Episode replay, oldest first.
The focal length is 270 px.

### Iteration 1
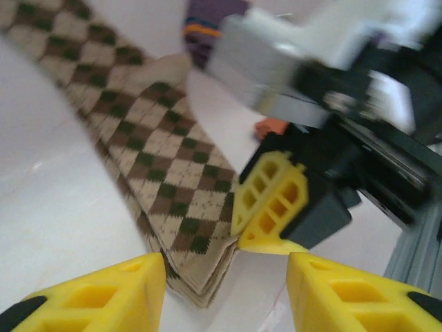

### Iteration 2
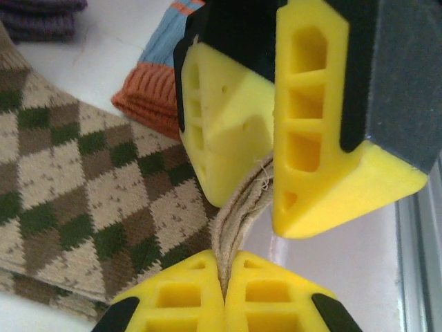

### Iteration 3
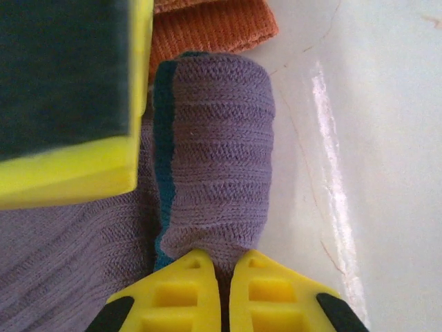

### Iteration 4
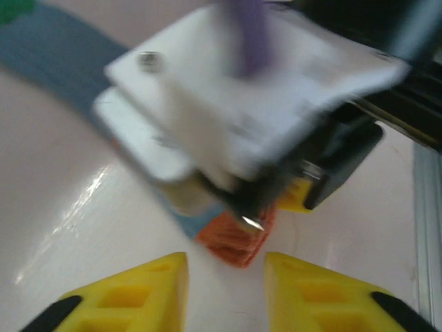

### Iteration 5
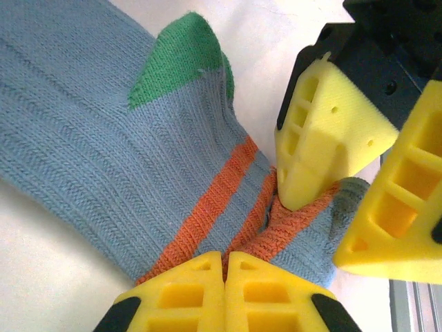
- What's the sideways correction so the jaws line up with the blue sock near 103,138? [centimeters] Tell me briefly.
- Close to 3.9 centimeters to the left.
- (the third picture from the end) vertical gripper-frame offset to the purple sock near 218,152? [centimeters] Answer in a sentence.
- It's 4.0 centimeters up.
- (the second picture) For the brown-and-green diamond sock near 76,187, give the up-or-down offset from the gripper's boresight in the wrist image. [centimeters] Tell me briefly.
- 1.3 centimeters up in the wrist view.
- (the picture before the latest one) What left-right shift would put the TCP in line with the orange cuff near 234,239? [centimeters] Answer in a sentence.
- I'd say 0.5 centimeters to the right.
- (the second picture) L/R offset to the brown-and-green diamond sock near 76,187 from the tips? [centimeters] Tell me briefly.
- 6.4 centimeters to the left.
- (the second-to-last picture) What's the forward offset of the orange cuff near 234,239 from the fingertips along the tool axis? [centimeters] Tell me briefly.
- Roughly 4.0 centimeters.
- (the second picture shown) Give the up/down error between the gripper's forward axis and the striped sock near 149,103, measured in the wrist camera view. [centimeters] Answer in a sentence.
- Offset is 4.0 centimeters up.
